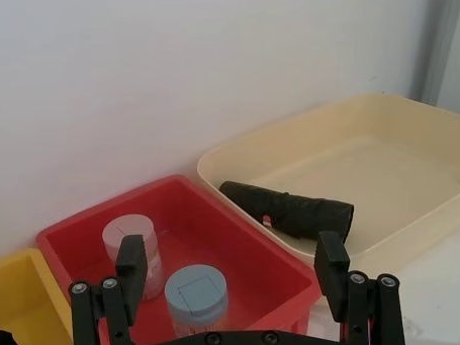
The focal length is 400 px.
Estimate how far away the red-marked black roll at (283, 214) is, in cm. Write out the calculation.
Physical size ≈ 4.7 cm
Endpoints: (281, 231), (287, 193)
Apparent size = √((287 − 281)² + (231 − 193)²) = 38 px
Depth = focal length × physical size / apparent size = 400 × 4.7 / 38 = 49.5 cm
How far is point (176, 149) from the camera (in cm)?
50.0
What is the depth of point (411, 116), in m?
0.593
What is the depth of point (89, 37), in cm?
37.2
